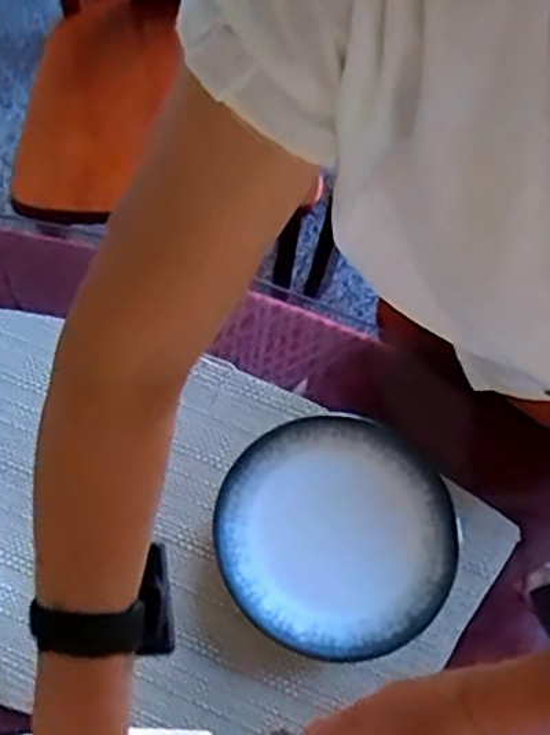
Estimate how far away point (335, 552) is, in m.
0.577
